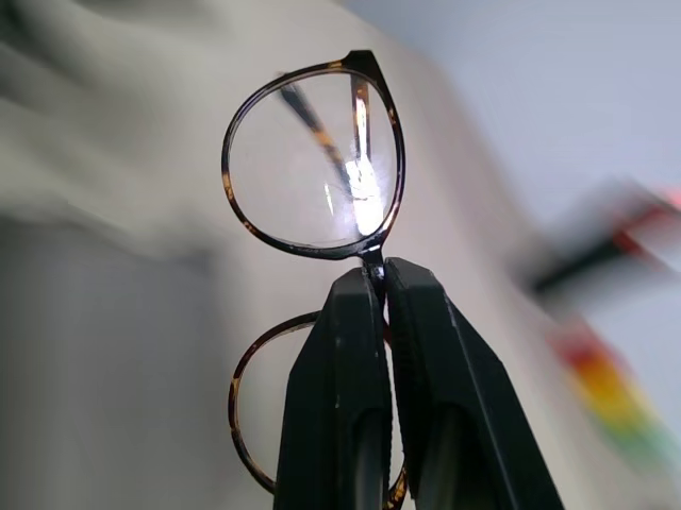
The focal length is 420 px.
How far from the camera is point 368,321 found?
72 mm

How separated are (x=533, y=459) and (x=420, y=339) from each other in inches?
0.87

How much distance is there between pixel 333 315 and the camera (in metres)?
0.074

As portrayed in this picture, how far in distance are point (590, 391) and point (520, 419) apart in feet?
1.464

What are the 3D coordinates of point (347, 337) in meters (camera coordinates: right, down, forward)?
(0.002, 0.014, 0.068)

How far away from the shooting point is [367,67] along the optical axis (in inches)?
4.56

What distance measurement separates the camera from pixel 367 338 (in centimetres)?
6.8

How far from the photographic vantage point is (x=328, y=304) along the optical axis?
0.079 m

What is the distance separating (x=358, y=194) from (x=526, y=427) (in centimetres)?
7.3

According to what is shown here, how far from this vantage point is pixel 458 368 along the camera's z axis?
0.063 metres

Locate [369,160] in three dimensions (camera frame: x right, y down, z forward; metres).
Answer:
(0.010, -0.026, 0.116)

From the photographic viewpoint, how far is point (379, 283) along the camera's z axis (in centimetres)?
9.7

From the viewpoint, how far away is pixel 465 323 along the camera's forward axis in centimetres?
7.4

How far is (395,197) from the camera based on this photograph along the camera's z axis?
0.376 ft

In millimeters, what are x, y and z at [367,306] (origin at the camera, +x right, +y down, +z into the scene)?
(6, 9, 75)
